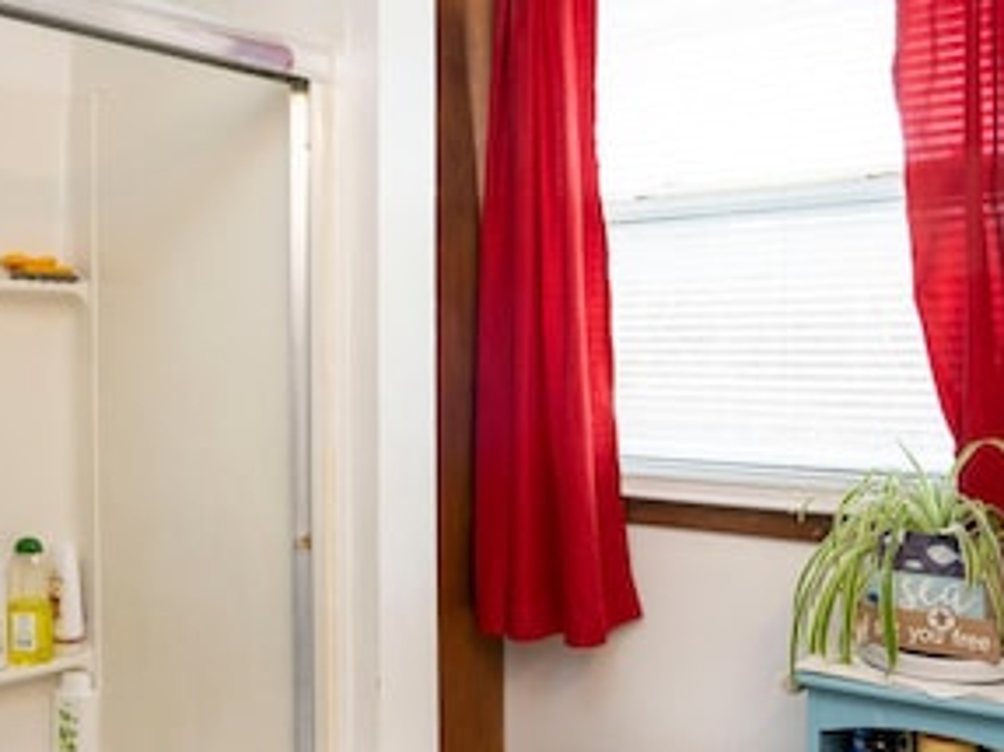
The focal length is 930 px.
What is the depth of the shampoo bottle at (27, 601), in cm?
186.1
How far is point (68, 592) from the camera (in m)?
1.901
